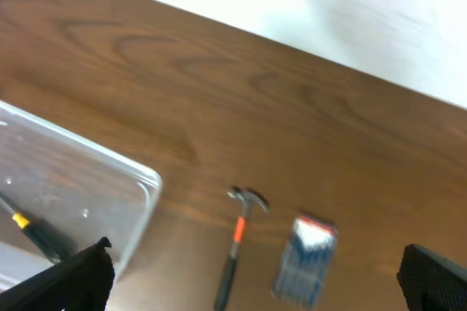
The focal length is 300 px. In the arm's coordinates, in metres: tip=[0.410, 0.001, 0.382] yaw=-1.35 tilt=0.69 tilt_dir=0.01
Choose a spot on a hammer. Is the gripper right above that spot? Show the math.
Hammer: pixel (247, 195)
Where the gripper would land: (211, 241)
Offset right in the picture ~ 0.054 m
Offset up in the picture ~ 0.073 m
Picture right, in the arm's axes = (cos(yaw), sin(yaw)) = (cos(-1.35), sin(-1.35)) = (0.219, -0.976)
Picture up, in the arm's axes = (-sin(yaw), cos(yaw)) = (0.976, 0.219)
Move = offset right * picture right + offset up * picture up = 0.054 * (0.219, -0.976) + 0.073 * (0.976, 0.219) = (0.083, -0.037) m
Goal = tip + move = (0.410, 0.001) + (0.083, -0.037) = (0.493, -0.036) m
Length of the move = sqrt(0.083**2 + (-0.037)**2) = 0.091 m
Lined up (within 0.02 m)? 0.091 >= 0.02, so no
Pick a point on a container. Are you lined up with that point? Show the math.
Container: pixel (73, 183)
Where the gripper would land: (211, 241)
Offset right in the picture ~ -0.211 m
Offset up in the picture ~ 0.084 m
Picture right, in the arm's axes = (cos(yaw), sin(yaw)) = (cos(-1.35), sin(-1.35)) = (0.219, -0.976)
Picture up, in the arm's axes = (-sin(yaw), cos(yaw)) = (0.976, 0.219)
Move = offset right * picture right + offset up * picture up = -0.211 * (0.219, -0.976) + 0.084 * (0.976, 0.219) = (0.036, 0.224) m
Goal = tip + move = (0.410, 0.001) + (0.036, 0.224) = (0.446, 0.225) m
Length of the move = sqrt(0.036**2 + 0.224**2) = 0.227 m
Lined up (within 0.02 m)? 0.227 >= 0.02, so no
